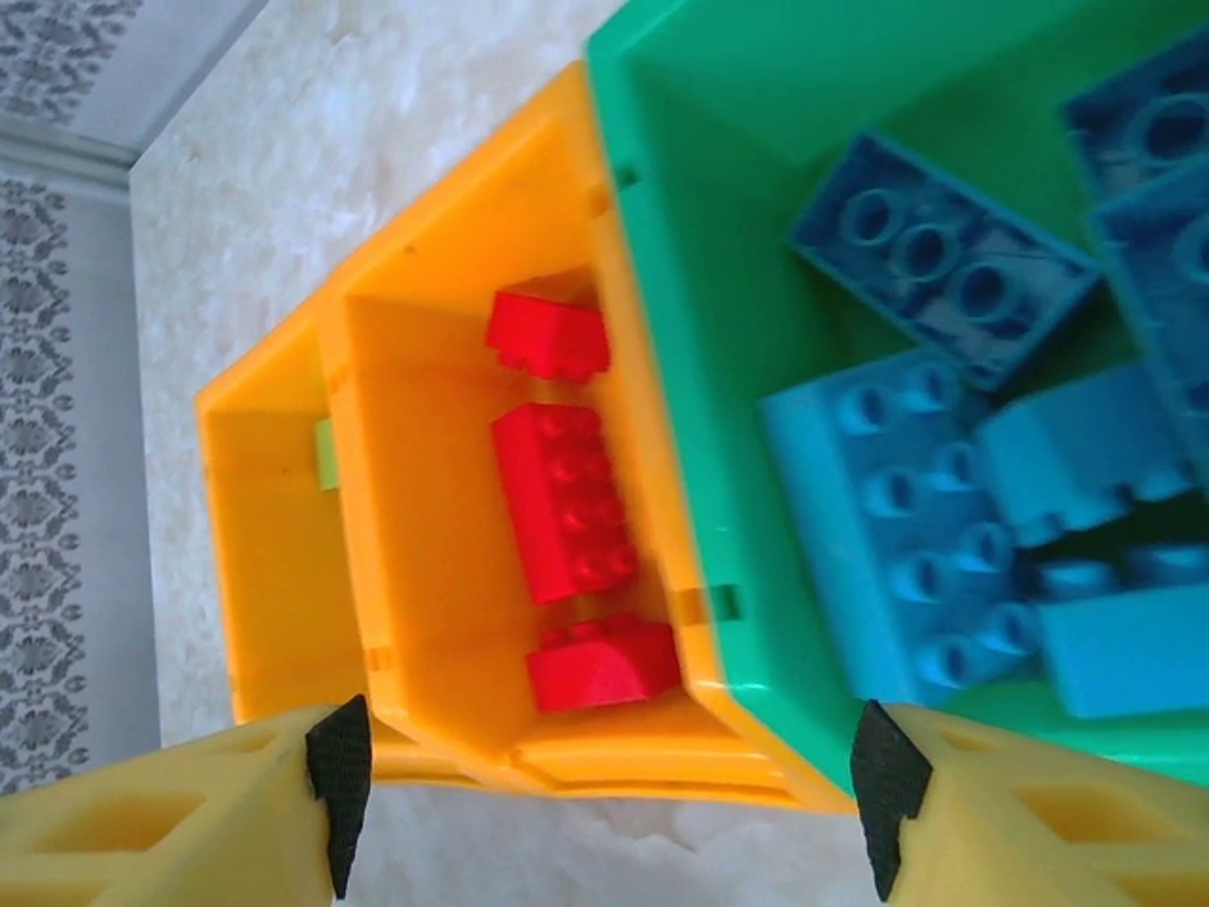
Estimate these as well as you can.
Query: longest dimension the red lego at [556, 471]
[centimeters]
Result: 6.3 centimetres.
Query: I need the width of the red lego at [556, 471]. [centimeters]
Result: 3.6 centimetres.
